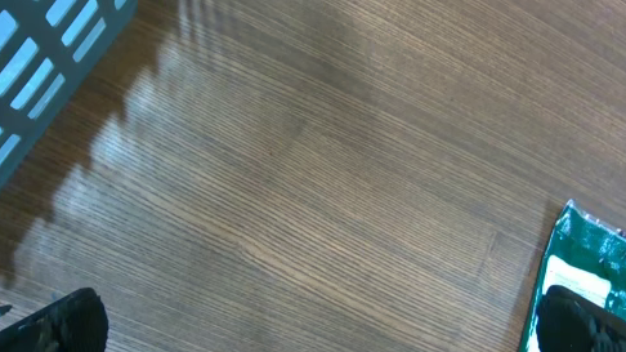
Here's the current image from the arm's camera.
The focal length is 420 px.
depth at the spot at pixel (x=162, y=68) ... 10.8 in
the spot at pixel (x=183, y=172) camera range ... 10.6 in
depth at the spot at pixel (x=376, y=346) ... 11.0 in
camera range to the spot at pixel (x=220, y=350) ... 10.2 in
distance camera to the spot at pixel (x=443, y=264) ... 11.7 in
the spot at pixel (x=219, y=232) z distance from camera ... 10.6 in
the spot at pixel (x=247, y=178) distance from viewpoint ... 10.9 in
